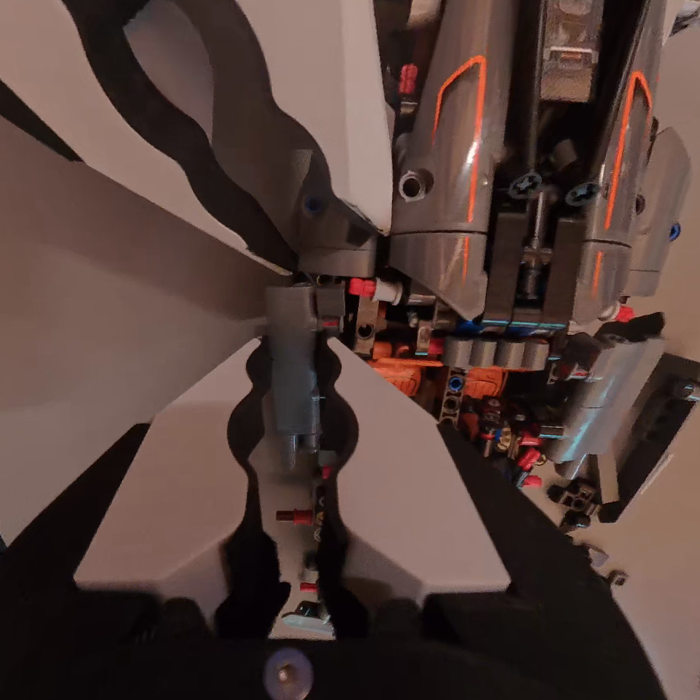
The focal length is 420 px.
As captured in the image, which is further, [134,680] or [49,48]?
[49,48]

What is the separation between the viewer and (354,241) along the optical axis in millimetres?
129

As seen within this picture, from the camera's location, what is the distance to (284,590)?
209 millimetres

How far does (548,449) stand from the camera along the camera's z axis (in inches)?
6.53

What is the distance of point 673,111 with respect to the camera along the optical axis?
18.5 centimetres

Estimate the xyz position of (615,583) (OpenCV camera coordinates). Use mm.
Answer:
(138, 125, 239)

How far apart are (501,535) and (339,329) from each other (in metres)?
0.08

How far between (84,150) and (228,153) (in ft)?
0.23

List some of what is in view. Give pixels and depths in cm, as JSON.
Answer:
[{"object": "model", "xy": [515, 181], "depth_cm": 11.5}, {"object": "narrow grey beam", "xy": [294, 384], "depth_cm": 14.1}]

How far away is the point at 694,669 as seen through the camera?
0.27m

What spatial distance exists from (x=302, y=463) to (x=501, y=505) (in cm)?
12.9

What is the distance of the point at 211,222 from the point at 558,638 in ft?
0.37

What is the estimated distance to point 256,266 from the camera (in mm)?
171

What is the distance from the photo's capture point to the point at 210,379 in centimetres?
10.4

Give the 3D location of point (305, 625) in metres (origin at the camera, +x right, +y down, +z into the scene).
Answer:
(-0.026, 0.148, 0.215)

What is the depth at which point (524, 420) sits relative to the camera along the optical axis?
16.2 centimetres

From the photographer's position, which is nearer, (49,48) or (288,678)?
(288,678)
